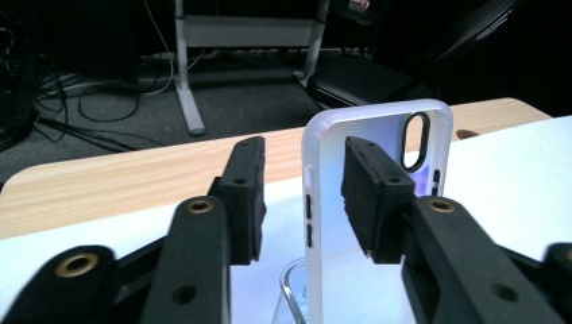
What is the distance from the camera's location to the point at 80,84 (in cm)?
145.0

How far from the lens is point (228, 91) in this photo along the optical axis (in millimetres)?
1662

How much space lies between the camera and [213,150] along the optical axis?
316mm

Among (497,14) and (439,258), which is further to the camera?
(497,14)

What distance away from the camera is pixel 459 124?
0.444 meters

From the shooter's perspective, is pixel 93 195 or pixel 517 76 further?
pixel 517 76

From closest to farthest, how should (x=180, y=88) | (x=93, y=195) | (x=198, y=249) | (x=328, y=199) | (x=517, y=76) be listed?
(x=198, y=249) < (x=328, y=199) < (x=93, y=195) < (x=517, y=76) < (x=180, y=88)

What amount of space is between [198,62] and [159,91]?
0.424 m

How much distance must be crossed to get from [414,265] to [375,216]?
1.5 centimetres

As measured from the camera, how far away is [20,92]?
1182mm

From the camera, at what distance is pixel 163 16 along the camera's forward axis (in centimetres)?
148.8

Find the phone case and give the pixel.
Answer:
[335,230]

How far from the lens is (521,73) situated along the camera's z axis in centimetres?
100.1

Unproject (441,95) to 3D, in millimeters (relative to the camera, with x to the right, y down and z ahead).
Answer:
(714, -306, 1331)

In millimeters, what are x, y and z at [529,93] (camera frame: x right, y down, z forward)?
(830, -232, 987)

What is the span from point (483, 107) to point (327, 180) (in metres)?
0.537

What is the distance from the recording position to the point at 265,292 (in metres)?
0.191

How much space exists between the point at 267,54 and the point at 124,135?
123.0 cm
